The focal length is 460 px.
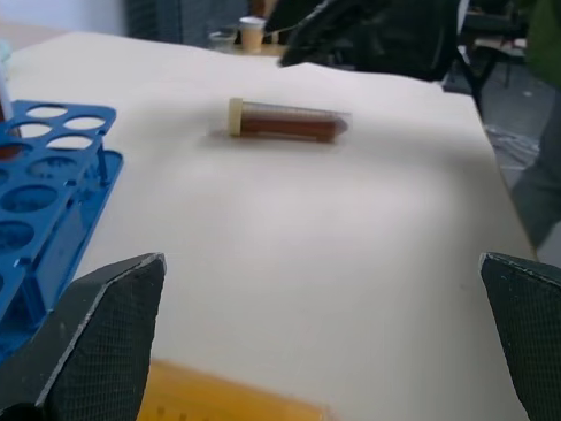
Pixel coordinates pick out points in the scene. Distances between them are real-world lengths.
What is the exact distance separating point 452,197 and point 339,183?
9.1cm

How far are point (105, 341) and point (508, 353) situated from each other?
75 mm

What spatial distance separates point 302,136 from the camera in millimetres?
438

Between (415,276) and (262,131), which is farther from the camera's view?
(262,131)

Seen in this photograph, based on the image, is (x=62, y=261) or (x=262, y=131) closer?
(x=62, y=261)

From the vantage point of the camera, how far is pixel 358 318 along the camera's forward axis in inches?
9.37

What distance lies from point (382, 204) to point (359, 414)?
7.38 inches

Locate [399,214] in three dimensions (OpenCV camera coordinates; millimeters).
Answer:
(87, 3, 335)

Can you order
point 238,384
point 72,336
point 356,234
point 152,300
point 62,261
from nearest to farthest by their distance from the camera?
point 72,336 < point 152,300 < point 238,384 < point 62,261 < point 356,234

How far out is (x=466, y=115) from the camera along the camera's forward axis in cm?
55.4

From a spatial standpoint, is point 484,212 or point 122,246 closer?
point 122,246

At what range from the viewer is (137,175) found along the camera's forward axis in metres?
0.352

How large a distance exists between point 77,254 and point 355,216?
18.4 cm

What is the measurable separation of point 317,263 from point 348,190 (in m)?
0.102

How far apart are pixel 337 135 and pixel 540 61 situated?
603 millimetres

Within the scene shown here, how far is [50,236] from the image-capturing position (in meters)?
0.223

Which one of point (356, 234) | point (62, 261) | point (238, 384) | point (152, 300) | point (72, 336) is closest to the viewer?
point (72, 336)

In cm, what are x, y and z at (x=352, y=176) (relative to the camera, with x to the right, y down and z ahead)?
(6.0, -2.8, 38.1)

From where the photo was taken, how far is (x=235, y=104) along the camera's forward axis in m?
0.419

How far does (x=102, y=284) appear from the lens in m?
0.073

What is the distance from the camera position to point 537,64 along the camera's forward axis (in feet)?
2.771

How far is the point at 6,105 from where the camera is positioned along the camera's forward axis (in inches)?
12.34

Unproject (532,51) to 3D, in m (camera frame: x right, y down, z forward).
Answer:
(0.462, -0.292, 0.838)
